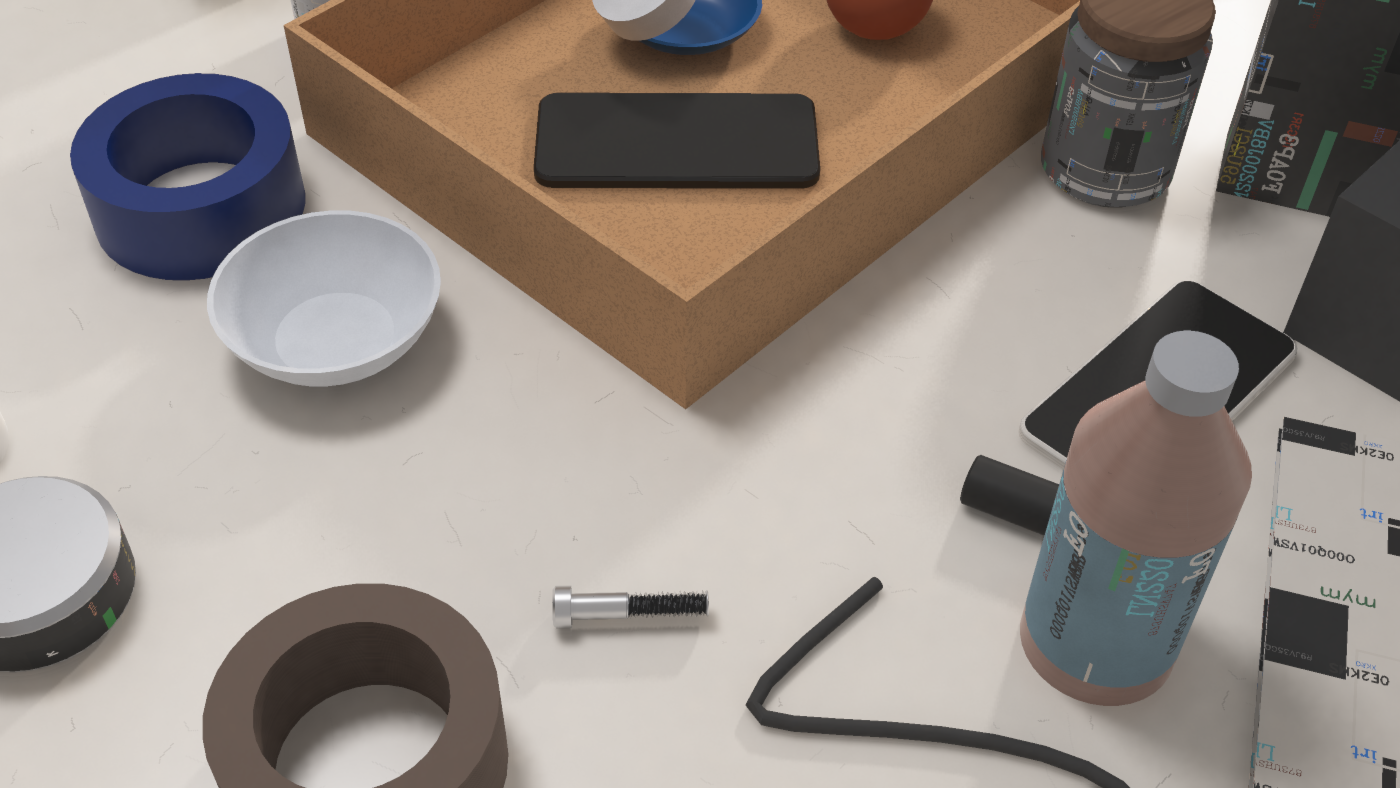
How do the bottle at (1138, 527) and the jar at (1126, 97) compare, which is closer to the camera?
the bottle
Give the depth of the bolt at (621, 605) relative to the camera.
71.0 centimetres
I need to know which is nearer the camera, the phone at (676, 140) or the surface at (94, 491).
the surface at (94, 491)
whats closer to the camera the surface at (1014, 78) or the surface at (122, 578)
the surface at (122, 578)
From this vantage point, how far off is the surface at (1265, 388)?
81.6 centimetres
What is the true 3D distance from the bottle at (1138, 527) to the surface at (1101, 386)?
21.0 centimetres
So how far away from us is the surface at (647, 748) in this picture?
68.0 centimetres
